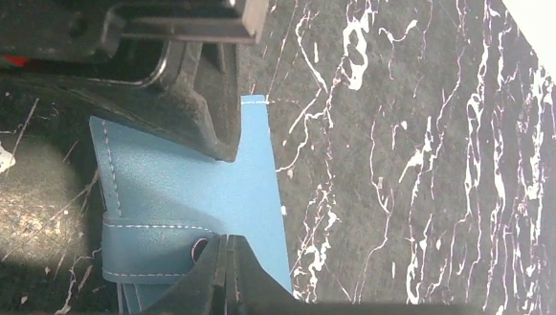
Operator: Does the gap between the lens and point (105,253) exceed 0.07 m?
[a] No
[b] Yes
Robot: b
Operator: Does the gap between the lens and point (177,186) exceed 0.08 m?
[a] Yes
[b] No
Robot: a
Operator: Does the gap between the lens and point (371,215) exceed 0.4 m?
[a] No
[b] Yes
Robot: a
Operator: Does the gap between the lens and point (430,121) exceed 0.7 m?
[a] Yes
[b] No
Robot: b
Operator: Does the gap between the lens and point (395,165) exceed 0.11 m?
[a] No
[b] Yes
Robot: b
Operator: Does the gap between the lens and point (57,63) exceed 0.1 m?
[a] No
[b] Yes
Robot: a
